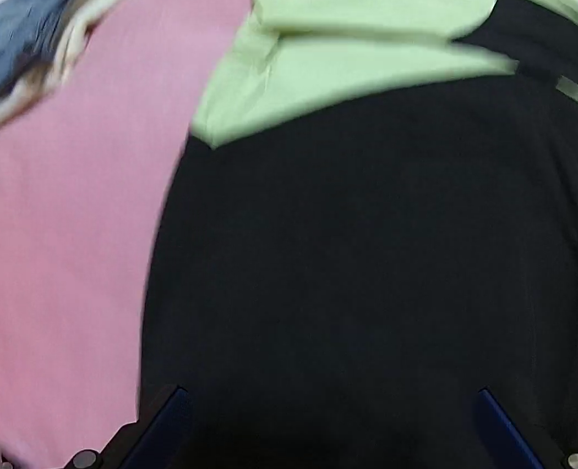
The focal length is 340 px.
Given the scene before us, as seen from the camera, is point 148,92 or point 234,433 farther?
point 148,92

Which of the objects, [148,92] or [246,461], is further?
[148,92]

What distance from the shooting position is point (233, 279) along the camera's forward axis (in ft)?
0.57

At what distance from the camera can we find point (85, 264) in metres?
0.20

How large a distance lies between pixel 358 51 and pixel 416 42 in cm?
4.9

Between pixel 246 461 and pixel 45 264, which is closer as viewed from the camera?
pixel 246 461

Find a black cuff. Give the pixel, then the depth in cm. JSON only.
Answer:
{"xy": [545, 46], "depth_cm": 22.0}

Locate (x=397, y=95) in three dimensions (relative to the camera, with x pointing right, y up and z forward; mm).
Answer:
(67, 94, 203)

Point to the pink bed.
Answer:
(28,260)

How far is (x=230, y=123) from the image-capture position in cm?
20.9

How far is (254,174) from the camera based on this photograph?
7.59 inches

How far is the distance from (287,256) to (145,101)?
187mm

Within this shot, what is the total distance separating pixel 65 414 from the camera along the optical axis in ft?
0.57

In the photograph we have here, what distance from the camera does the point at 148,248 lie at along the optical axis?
0.20 m

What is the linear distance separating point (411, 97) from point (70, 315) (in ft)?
0.87

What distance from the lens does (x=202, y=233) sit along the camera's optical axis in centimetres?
18.4

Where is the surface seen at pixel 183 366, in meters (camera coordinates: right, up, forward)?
(-0.057, -0.067, 0.163)

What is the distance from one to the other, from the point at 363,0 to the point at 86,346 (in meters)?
0.34

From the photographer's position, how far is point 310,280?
168 mm
